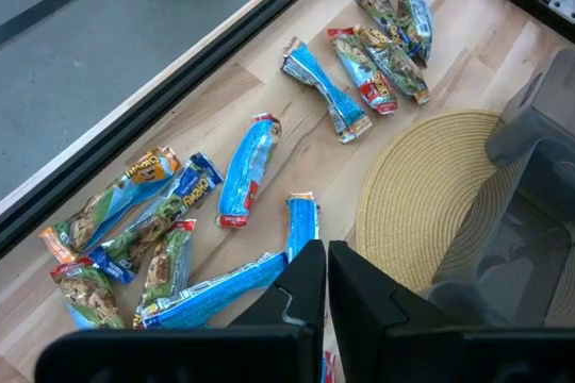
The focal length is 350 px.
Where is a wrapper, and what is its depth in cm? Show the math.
Location: (70, 237)
Edges: (51, 250), (176, 157)
Size in the image = √((176 - 51)² + (250 - 157)²) = 156 px
Physical size ≈ 12.8 cm
Depth = focal length · physical size / size in the image = 350 · 12.8 / 156 = 28.7 cm
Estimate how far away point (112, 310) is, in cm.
27.4
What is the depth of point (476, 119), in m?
0.437
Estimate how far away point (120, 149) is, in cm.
33.9
